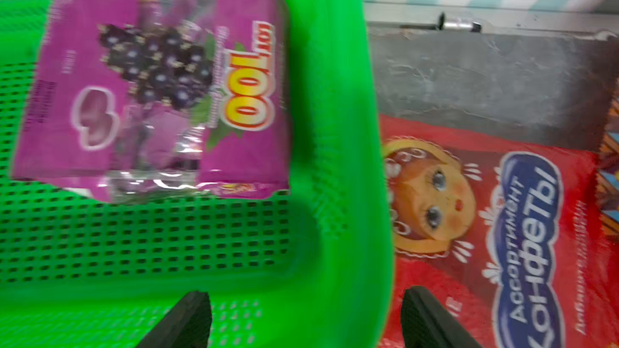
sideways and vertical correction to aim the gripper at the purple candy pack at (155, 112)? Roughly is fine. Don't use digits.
nine centimetres left / three centimetres up

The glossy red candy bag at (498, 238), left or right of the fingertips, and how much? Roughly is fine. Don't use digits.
eleven centimetres right

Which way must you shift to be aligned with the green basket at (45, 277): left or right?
left

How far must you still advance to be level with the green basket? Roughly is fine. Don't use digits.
nine centimetres

